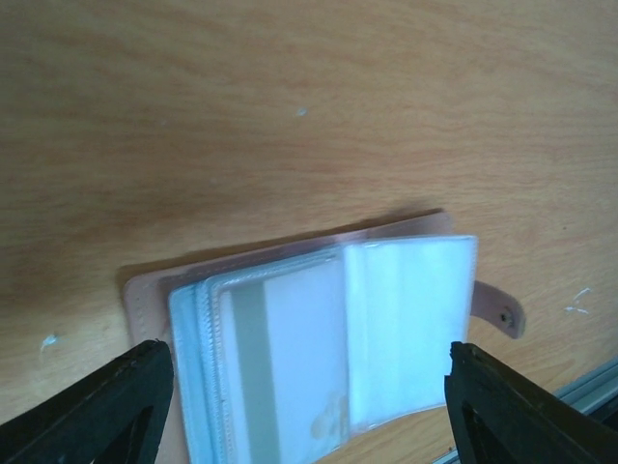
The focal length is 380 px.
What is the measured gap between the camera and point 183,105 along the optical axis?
12.3 cm

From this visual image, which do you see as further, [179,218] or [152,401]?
[179,218]

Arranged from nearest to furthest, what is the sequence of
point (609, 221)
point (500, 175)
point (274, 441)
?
point (274, 441) → point (500, 175) → point (609, 221)

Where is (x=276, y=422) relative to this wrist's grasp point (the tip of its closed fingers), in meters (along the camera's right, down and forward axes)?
(-0.012, 0.043, 0.054)

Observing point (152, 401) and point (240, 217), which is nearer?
point (152, 401)

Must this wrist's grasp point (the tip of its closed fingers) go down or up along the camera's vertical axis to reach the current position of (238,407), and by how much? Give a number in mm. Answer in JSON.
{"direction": "down", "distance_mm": 32}

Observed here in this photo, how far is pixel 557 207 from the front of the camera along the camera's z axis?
0.27 metres

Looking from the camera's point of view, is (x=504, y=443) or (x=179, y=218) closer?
(x=504, y=443)

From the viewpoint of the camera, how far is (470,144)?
203 millimetres

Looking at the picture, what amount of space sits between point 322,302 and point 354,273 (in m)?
0.02

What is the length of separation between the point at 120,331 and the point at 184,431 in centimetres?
4.9

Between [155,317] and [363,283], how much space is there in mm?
85

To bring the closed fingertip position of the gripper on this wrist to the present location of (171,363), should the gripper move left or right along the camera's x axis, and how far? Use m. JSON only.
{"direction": "left", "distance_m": 0.037}

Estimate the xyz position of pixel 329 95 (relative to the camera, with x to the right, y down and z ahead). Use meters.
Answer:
(0.010, -0.054, 0.151)

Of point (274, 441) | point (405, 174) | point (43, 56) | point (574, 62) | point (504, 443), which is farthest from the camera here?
point (574, 62)

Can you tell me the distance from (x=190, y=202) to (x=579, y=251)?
0.31m

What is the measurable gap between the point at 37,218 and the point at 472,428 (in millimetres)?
126

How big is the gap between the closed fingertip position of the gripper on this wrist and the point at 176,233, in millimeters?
64

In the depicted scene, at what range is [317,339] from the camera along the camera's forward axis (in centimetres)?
15.4

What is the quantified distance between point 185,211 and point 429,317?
0.12 metres

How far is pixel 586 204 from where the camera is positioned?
290mm

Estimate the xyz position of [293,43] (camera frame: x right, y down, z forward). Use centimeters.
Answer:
(-0.5, -6.9, 13.9)

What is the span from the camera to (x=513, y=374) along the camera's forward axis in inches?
2.93

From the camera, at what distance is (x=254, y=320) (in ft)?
0.45

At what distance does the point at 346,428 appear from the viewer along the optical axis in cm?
17.3

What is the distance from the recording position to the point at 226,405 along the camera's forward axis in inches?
5.32

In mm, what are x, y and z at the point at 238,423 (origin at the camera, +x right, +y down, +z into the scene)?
(-25, 72, 140)
